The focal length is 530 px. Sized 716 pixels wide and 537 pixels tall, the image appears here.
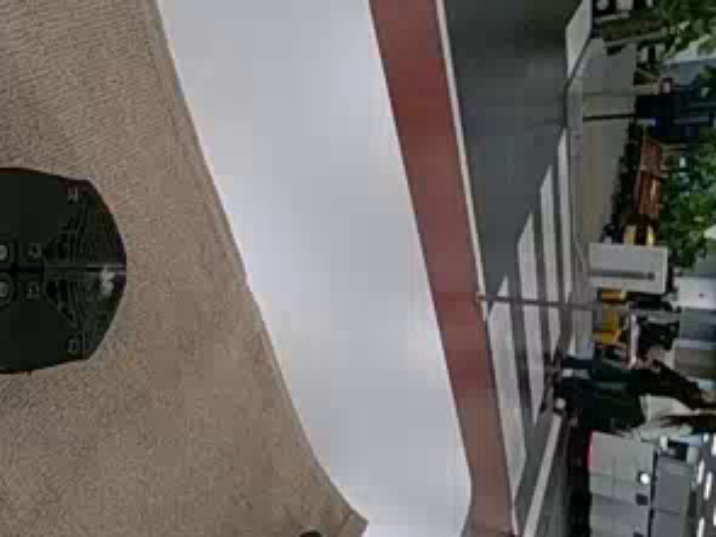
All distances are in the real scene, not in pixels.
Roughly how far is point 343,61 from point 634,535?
9081 mm

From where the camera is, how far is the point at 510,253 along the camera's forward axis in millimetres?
4250

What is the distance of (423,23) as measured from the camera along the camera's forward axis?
261.2 centimetres

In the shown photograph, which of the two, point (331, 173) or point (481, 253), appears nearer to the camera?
point (331, 173)

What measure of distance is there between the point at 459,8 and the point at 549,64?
253.7cm

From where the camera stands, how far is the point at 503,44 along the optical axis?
12.512 feet

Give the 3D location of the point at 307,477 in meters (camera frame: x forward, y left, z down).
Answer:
(0.380, 0.038, 0.152)

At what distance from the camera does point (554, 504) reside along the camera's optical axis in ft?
21.623

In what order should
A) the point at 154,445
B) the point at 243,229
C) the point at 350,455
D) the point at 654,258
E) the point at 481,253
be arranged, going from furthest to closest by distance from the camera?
1. the point at 654,258
2. the point at 481,253
3. the point at 350,455
4. the point at 243,229
5. the point at 154,445

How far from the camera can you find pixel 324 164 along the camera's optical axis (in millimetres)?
383

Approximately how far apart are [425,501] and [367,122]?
0.431 metres

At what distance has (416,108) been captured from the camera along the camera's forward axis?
2.600m

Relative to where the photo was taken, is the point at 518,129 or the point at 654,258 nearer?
the point at 518,129

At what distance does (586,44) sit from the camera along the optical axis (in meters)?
7.040

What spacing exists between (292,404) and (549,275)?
18.369 feet

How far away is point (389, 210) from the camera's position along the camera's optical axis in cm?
48.1

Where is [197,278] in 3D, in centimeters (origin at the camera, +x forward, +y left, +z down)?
(27.5, 8.7, 0.5)

